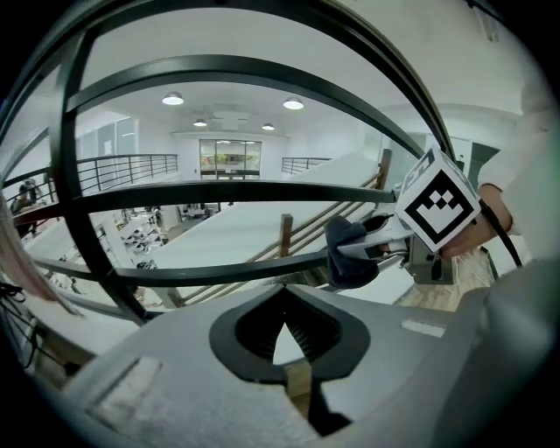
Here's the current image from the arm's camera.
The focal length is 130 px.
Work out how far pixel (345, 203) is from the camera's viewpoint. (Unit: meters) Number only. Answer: 2.18
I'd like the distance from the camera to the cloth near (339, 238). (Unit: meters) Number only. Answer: 0.20
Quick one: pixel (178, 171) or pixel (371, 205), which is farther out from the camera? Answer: pixel (178, 171)
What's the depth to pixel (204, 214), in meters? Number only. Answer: 6.93
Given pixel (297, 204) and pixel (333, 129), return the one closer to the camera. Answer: pixel (297, 204)
